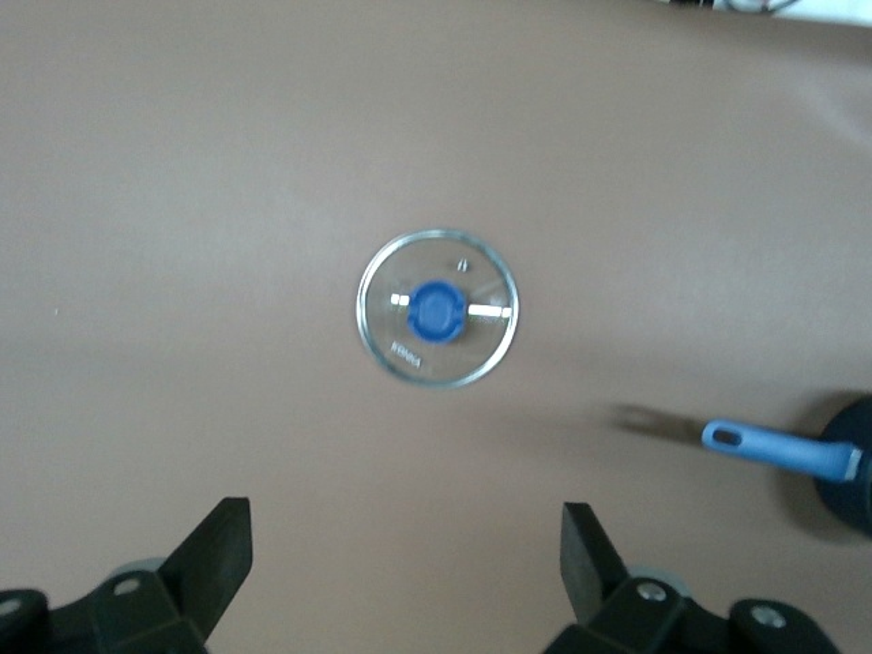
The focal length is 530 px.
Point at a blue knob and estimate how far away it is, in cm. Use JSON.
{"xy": [438, 303], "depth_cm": 52.0}
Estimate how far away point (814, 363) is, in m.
0.58
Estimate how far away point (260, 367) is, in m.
0.58
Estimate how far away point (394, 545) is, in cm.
59.4
